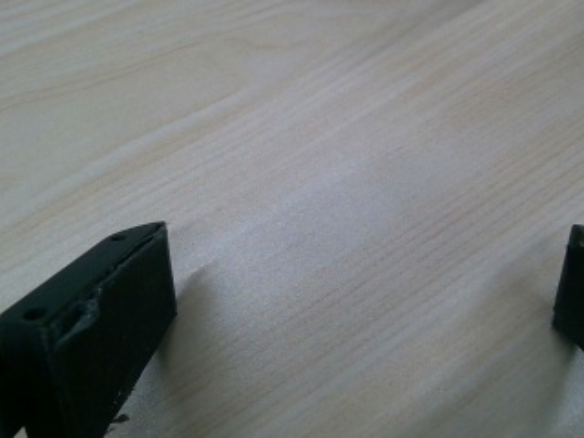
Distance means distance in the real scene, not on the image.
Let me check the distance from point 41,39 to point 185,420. Estimated: 142 mm.
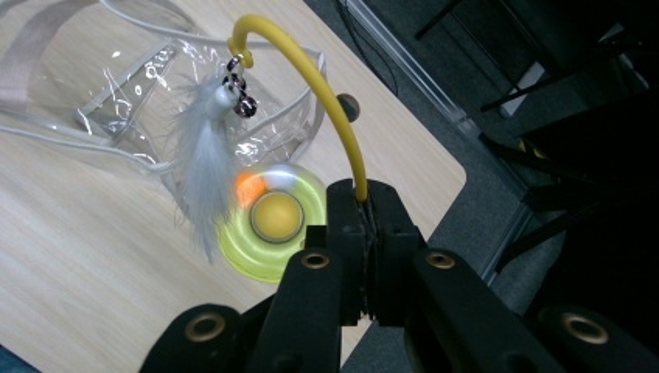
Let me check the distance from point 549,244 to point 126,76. Estimated: 1743 mm.
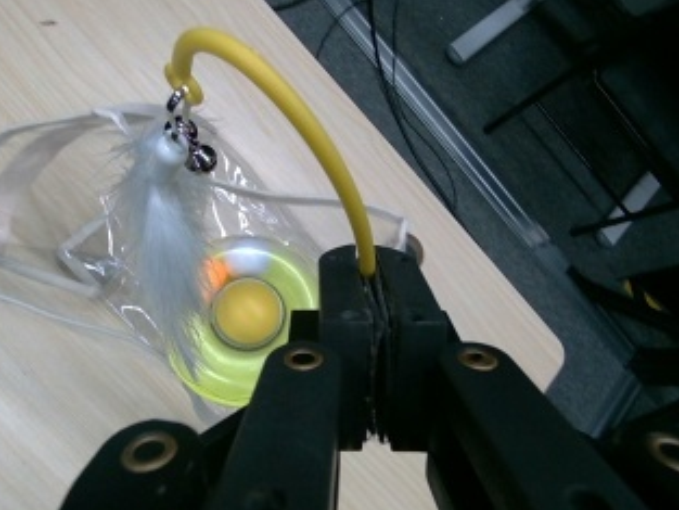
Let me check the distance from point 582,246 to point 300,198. Estimated: 1303 mm.
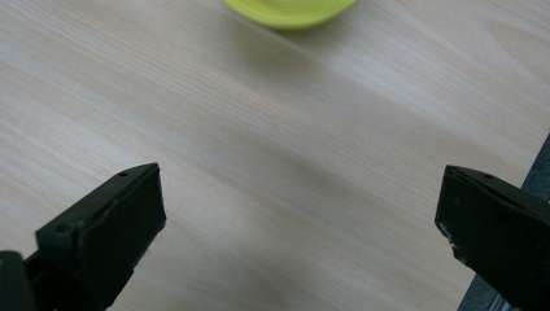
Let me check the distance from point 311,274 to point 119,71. Estimated: 159 mm.
